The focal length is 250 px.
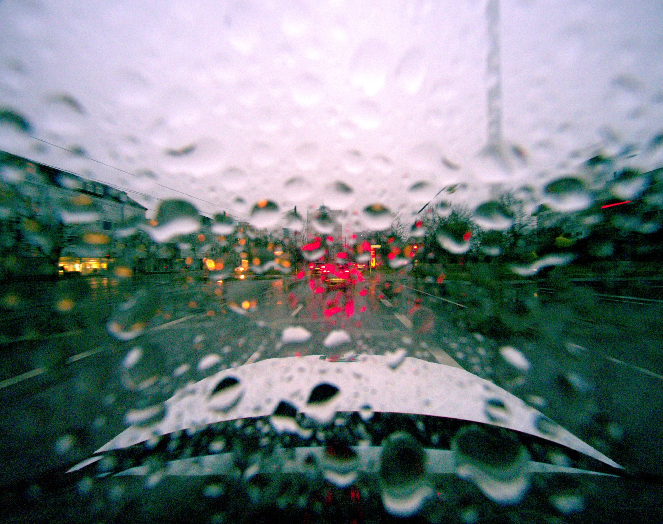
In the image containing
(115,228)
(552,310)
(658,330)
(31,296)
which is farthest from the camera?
(115,228)

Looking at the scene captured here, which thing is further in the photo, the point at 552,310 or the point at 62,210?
the point at 62,210

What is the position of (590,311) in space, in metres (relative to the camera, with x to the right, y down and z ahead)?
(5.94, 1.18, 5.79)

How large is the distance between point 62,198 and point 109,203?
7.75 meters

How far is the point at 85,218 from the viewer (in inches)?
1655

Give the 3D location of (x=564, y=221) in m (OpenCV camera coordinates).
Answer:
(5.74, -0.96, 6.24)

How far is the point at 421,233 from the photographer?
44398 mm

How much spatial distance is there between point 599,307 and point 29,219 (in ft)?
187

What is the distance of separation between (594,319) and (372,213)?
2083 cm

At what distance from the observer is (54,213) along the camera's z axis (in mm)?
37418

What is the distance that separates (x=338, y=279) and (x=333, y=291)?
2.19 ft

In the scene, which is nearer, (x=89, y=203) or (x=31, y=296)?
(x=31, y=296)

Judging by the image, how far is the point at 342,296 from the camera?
43.0 ft

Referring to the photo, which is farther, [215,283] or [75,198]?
[75,198]

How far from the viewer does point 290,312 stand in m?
7.64

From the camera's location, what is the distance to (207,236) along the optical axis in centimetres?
6975

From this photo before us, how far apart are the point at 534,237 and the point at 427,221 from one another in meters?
22.4

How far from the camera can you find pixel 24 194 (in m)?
34.0

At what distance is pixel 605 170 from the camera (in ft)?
19.1

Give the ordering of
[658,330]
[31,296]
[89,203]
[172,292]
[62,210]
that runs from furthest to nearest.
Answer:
[89,203], [62,210], [31,296], [172,292], [658,330]

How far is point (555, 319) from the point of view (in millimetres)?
6244

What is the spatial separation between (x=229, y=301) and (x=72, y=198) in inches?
1962

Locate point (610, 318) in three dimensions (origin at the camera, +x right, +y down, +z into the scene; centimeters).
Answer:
(658, 137, 595)
